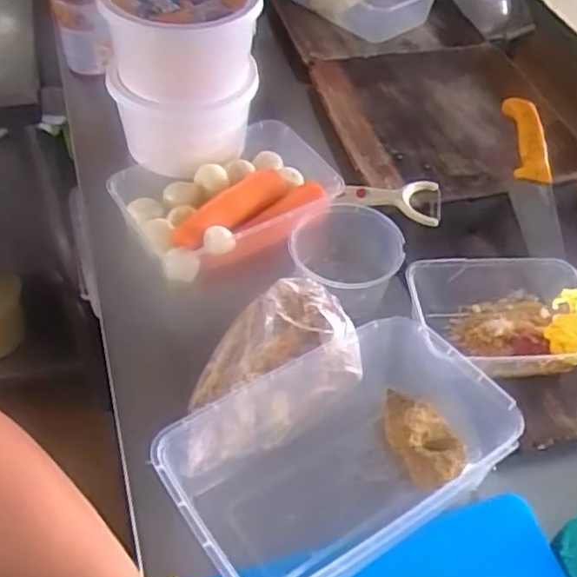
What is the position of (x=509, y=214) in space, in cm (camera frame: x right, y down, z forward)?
(26.0, -8.7, 79.1)

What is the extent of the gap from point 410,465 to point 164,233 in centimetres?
34.1

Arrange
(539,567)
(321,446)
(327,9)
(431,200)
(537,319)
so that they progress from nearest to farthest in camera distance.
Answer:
(539,567), (321,446), (537,319), (431,200), (327,9)

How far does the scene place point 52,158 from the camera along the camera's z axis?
129.6cm

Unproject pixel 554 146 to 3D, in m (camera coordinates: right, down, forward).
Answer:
(0.360, -0.192, 0.907)

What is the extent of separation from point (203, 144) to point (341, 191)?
16.1 centimetres

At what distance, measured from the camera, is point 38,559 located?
1.260 ft

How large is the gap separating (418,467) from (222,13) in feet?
1.569

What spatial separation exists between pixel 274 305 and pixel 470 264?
0.203 meters

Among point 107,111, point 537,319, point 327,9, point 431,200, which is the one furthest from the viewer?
point 327,9

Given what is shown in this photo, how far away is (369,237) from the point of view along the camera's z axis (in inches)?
28.74

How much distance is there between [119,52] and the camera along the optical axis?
0.705 meters

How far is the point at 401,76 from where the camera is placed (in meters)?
0.956

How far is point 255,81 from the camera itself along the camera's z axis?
2.459ft

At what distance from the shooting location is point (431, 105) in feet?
3.075

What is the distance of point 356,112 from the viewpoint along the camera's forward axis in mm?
902

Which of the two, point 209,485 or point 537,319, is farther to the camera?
point 537,319

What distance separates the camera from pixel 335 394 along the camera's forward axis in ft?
1.984

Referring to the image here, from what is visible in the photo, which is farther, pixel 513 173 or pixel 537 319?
pixel 513 173

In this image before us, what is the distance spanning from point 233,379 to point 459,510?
0.703ft

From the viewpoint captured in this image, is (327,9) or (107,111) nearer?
(107,111)

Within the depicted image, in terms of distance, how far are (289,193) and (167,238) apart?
0.142 m

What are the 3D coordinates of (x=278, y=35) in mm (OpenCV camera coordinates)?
(-14, -366, 965)
